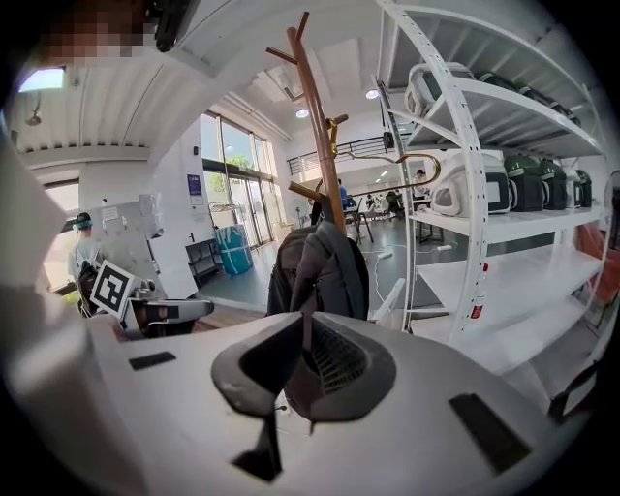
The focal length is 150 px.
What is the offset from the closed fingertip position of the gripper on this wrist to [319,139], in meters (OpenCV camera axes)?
(0.027, -0.279, 0.171)

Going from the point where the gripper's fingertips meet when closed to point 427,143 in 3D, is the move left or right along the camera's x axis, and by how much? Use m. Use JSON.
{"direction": "right", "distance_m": 0.692}

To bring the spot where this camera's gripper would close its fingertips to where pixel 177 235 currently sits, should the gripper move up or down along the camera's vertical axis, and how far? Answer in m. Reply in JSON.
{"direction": "up", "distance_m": 0.181}

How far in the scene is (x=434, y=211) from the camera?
0.560 meters

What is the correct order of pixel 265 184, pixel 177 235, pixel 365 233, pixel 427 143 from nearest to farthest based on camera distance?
pixel 427 143 < pixel 177 235 < pixel 365 233 < pixel 265 184

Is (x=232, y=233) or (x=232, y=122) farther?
(x=232, y=122)

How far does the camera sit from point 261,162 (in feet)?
17.255

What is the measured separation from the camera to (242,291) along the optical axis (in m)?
1.879

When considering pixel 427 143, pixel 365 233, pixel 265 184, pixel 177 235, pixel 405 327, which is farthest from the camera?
pixel 265 184

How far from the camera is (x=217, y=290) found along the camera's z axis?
2021mm

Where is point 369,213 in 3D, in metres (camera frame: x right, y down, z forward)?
(1.259, -0.619, 2.931)

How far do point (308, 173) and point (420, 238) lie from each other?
5.670 metres

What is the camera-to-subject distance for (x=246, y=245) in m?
2.767

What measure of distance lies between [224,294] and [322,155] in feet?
7.249

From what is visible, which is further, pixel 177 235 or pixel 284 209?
pixel 284 209

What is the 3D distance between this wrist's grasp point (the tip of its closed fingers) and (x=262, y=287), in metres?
1.998

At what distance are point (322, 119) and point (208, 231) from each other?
3.454m

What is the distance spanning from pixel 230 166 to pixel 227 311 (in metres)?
4.093

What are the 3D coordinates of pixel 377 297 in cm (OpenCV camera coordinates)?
(61.4, 50.3, 121.8)

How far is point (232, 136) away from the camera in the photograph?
395.4cm

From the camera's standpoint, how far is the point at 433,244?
6.617 ft

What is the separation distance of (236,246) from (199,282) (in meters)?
0.980

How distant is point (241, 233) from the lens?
8.658 ft

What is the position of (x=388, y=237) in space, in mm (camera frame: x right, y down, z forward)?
(1715, -109, 2948)

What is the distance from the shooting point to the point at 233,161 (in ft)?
13.137

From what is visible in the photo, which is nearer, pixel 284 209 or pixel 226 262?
pixel 226 262

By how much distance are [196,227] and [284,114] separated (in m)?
5.437
